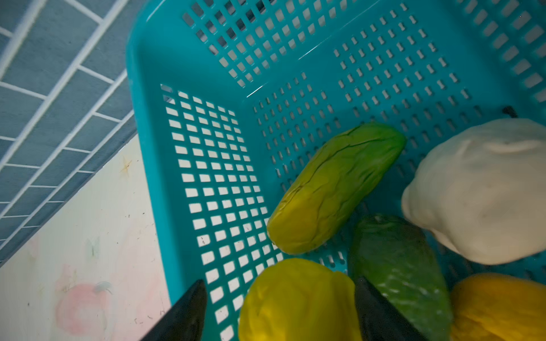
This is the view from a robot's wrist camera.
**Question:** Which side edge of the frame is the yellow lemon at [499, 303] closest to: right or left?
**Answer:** right

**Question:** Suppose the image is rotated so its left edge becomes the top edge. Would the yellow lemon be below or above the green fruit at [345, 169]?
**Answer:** below

